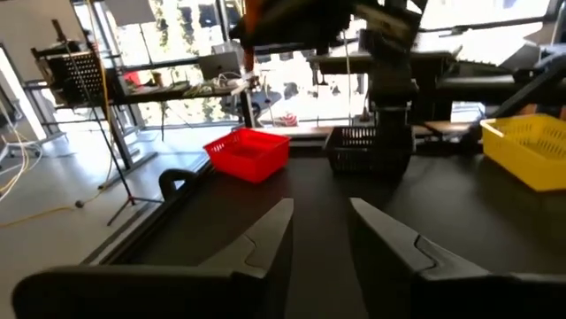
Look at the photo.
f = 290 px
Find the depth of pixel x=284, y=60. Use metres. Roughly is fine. Depth: 2.9 metres.
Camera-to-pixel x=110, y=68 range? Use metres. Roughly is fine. Roughly 2.0 metres from the viewpoint.
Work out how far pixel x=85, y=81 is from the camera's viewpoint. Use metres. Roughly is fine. About 1.9 metres from the camera.
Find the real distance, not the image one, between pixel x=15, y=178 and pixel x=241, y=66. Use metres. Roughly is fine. About 2.8 metres apart.
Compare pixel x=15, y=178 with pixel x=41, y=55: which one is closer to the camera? The closer one is pixel x=41, y=55.
